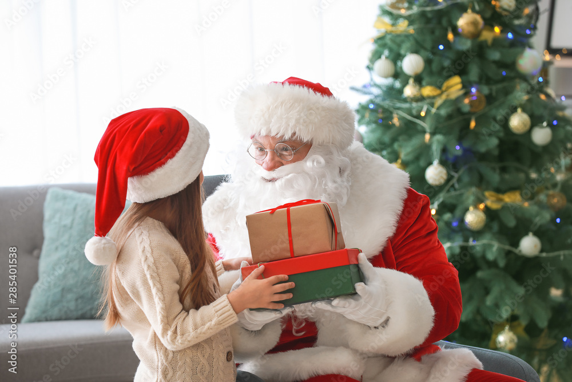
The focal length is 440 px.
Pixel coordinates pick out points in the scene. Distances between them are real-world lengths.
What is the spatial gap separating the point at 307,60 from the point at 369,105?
0.93 m

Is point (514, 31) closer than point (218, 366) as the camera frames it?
No

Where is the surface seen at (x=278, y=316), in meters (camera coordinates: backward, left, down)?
(-1.19, 0.02, 0.34)

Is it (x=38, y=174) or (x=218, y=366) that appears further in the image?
(x=38, y=174)

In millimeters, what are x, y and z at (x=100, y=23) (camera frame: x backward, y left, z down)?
(-3094, 1313, -1181)

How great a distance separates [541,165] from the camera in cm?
276

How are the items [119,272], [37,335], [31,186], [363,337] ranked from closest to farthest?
[119,272]
[363,337]
[37,335]
[31,186]

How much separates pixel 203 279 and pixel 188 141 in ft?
1.25

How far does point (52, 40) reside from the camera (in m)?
3.02

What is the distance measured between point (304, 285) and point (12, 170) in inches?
105

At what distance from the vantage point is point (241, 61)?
3377 millimetres

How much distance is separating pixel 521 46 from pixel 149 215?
260 cm

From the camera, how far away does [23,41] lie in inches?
117

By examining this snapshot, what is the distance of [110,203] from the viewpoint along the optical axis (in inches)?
42.9

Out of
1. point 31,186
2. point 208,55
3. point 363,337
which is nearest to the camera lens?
point 363,337

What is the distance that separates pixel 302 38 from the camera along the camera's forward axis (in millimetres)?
3539

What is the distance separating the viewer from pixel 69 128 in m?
3.06

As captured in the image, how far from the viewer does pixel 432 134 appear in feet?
8.89

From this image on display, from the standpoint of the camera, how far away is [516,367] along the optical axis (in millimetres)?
1513

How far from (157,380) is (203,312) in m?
0.22

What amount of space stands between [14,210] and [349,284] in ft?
7.68

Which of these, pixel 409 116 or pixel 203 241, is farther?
pixel 409 116

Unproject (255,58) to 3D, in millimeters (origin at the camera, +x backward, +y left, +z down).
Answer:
(-3406, 238, -1029)
